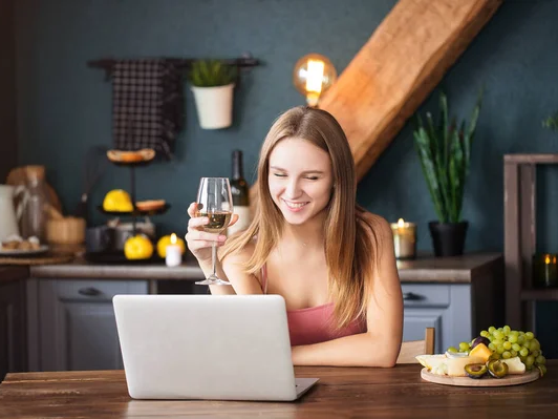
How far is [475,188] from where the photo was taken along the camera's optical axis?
4.47 meters

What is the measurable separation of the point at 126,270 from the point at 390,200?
1250mm

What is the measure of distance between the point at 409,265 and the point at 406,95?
0.76 meters

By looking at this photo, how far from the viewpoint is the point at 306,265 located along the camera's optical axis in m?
2.70

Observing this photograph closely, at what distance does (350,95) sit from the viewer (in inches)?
169

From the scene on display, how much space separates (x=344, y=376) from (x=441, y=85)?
98.6 inches

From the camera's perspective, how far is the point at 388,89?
13.9ft

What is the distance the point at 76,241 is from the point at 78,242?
15 millimetres

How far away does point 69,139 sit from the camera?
4.84 meters

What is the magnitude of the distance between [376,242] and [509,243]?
166 centimetres

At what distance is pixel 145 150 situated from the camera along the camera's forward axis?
14.5ft

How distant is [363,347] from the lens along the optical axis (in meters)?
2.38

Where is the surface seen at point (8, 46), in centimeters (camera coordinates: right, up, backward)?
(-128, 77, -479)

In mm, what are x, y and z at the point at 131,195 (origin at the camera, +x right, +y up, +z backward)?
(-653, 60, -4477)

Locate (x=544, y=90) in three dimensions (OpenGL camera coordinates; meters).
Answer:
(1.16, 0.52, -4.40)

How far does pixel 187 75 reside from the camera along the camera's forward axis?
15.5 feet

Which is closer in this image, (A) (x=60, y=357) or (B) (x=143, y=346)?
(B) (x=143, y=346)

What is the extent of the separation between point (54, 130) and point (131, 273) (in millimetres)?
1130

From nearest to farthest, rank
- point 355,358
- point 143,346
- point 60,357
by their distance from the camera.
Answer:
point 143,346 → point 355,358 → point 60,357

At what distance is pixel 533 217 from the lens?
14.2 feet

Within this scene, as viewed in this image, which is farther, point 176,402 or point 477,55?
point 477,55

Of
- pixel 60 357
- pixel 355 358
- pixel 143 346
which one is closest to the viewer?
pixel 143 346

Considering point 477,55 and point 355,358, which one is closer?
point 355,358
